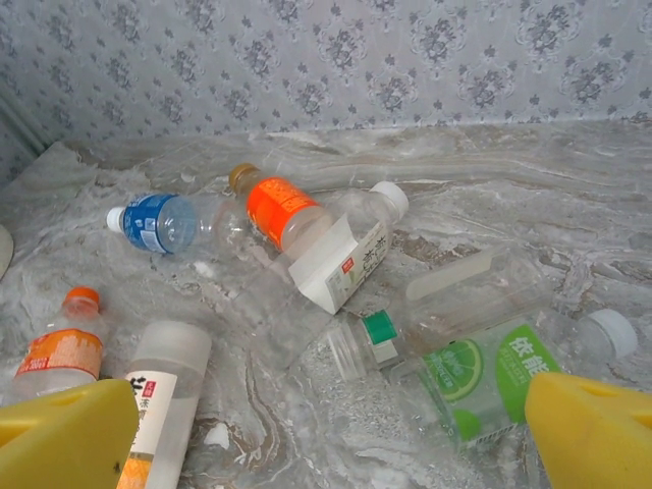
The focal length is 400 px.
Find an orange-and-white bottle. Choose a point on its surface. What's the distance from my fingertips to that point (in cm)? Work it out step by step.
Where the fingertips would meet: pixel (331, 395), depth ~ 9.3 cm
Orange-and-white bottle: pixel (62, 361), depth ~ 32.2 cm
Forward = object depth - fingertip depth = 32.2 - 9.3 = 22.9 cm
Right of the fingertips ~ -21.7 cm
Down from the fingertips ~ 6.0 cm
Distance = sqrt(forward**2 + right**2 + down**2) = sqrt(22.9**2 + (-21.7)**2 + 6.0**2) = 32.1 cm
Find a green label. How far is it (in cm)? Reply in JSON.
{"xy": [524, 357], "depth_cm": 24.5}
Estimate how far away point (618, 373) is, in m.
0.281
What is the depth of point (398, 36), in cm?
46.7
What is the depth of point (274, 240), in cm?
38.2
